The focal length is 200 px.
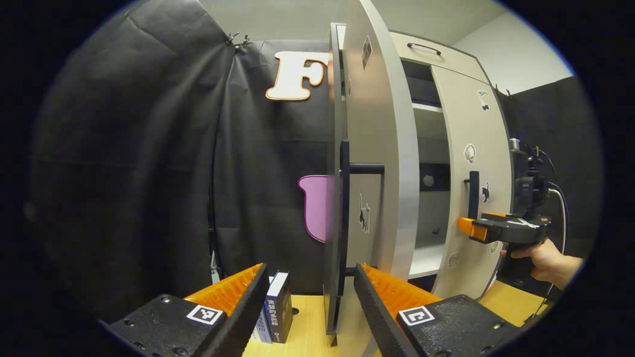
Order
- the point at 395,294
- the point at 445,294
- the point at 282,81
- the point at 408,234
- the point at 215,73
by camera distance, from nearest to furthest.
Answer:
the point at 395,294 → the point at 408,234 → the point at 445,294 → the point at 215,73 → the point at 282,81

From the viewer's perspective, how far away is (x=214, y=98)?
58.3cm

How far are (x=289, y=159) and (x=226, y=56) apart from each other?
0.614 meters

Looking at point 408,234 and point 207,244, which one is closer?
point 408,234

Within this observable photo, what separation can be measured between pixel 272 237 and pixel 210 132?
19.17 inches

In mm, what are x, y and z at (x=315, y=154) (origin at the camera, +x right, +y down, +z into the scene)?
(-5, -98, 696)

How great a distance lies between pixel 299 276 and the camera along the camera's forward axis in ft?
2.238

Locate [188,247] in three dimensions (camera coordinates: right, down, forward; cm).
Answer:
(-40.4, 24.5, 47.5)

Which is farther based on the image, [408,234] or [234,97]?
[234,97]

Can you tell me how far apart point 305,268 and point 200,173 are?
55.2 centimetres

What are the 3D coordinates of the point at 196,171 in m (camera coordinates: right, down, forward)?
(-0.382, -0.027, 0.532)

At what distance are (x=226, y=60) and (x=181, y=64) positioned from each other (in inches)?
12.35

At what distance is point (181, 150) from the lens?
466 mm

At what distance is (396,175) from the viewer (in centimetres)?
11.8

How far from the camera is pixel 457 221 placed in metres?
0.335

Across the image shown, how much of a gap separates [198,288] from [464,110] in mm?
995

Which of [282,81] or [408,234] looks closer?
[408,234]

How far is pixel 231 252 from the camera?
1.967 feet

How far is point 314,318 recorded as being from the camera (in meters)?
0.540

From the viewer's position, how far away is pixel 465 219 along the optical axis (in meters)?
0.305

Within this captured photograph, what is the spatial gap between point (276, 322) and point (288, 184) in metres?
0.516

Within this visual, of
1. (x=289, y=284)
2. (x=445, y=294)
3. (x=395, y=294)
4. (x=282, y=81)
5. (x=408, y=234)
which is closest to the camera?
(x=395, y=294)

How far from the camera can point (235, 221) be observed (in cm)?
61.9
